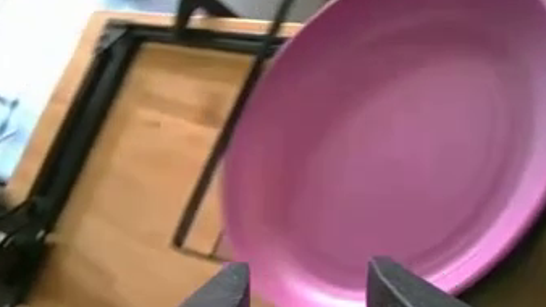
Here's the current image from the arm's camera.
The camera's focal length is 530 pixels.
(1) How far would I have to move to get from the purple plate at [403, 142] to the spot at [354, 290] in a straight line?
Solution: 0.078 m
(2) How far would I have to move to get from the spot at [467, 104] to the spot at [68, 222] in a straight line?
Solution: 0.609 m
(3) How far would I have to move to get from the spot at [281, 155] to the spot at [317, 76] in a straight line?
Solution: 0.052 m
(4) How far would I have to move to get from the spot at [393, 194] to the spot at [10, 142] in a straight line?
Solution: 2.778 m
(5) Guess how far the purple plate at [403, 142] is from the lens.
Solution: 0.269 m
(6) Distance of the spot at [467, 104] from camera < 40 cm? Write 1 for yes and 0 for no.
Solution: 1
